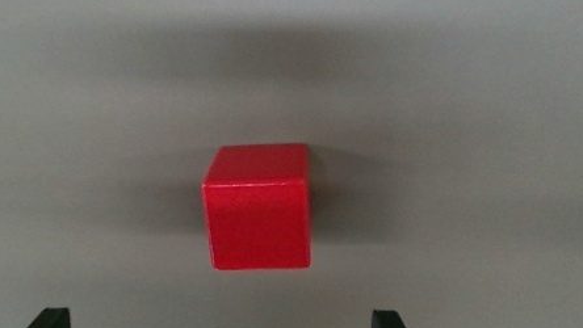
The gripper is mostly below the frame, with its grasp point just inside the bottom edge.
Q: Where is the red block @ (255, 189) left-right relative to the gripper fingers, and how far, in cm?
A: 1.0 right
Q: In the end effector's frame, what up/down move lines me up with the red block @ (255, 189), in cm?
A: 2.7 up
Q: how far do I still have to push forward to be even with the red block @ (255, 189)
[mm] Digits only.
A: 78
